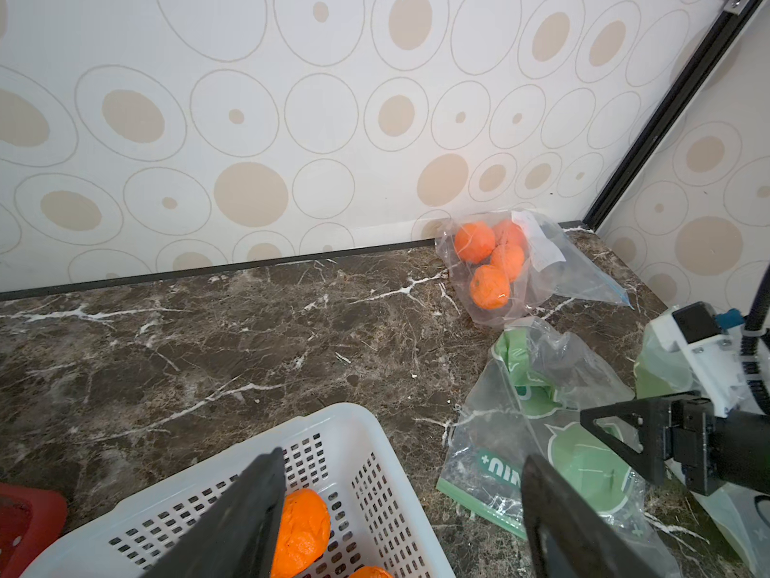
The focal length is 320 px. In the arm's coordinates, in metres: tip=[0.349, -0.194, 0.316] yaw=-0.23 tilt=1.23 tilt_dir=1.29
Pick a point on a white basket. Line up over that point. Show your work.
White basket: pixel (340, 456)
Where the gripper would land: (350, 570)
Error right in the image ≈ -0.022 m
Error up in the image ≈ 0.080 m
Image right, in the arm's axes = (cos(yaw), sin(yaw)) = (cos(-0.23), sin(-0.23)) = (0.974, -0.228)
Image up, in the arm's axes = (-sin(yaw), cos(yaw)) = (0.228, 0.974)
Move = error right × image right + error up × image up = -0.022 × (0.974, -0.228) + 0.080 × (0.228, 0.974) = (-0.003, 0.083) m
Goal = tip + move = (0.349, -0.194) + (-0.003, 0.083) = (0.346, -0.111) m
Distance to move = √((-0.003)² + 0.083²) = 0.083 m
Lined up before the move (within 0.02 m)? 0.083 ≥ 0.02, so no
